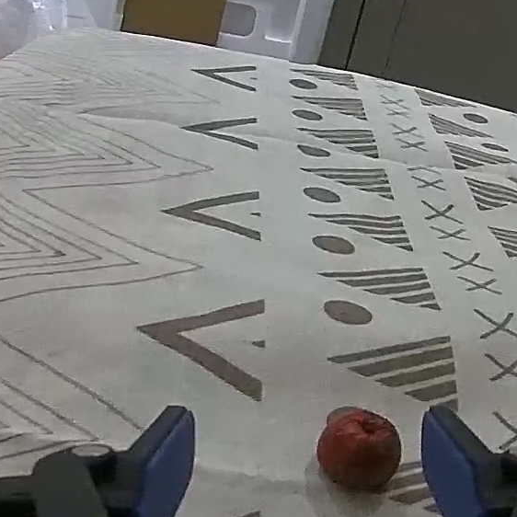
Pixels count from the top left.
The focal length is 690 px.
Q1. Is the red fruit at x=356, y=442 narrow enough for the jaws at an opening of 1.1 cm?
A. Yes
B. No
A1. B.

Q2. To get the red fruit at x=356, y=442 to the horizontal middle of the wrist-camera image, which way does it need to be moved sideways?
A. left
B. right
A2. A.

